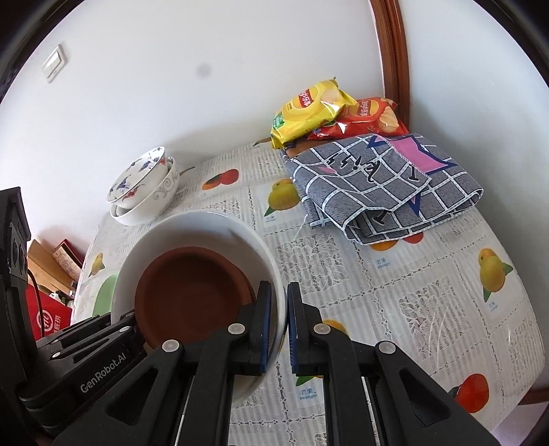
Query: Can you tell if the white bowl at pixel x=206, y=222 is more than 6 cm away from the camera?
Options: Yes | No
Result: Yes
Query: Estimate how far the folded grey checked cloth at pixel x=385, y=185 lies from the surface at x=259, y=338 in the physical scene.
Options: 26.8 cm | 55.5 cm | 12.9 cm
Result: 26.8 cm
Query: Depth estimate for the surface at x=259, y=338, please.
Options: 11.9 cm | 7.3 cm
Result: 7.3 cm
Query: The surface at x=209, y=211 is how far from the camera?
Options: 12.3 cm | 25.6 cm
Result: 12.3 cm
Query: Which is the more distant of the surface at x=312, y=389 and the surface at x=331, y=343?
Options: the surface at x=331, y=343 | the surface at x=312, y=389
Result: the surface at x=312, y=389
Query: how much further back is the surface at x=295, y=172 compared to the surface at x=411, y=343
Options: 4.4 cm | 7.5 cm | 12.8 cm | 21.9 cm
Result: 12.8 cm
